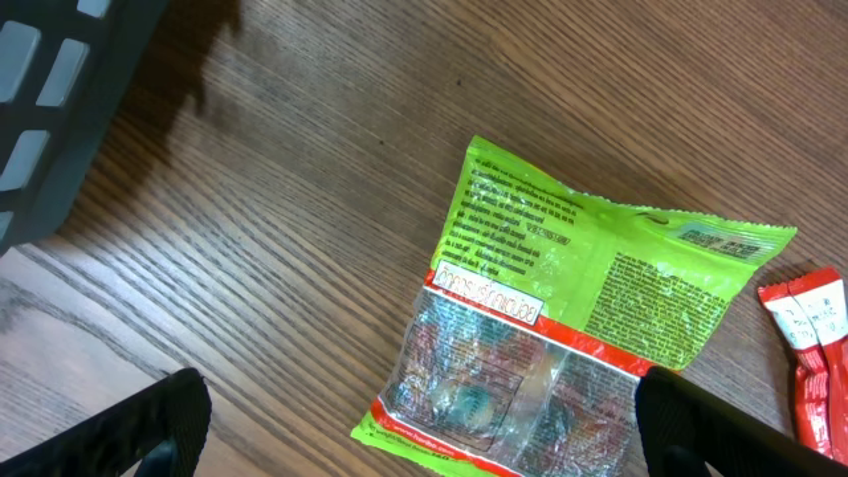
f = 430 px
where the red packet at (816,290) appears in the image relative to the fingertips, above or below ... above
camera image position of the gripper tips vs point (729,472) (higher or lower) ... higher
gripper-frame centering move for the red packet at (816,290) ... right 18.7 centimetres, down 3.9 centimetres
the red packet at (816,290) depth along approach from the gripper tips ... 10.1 centimetres
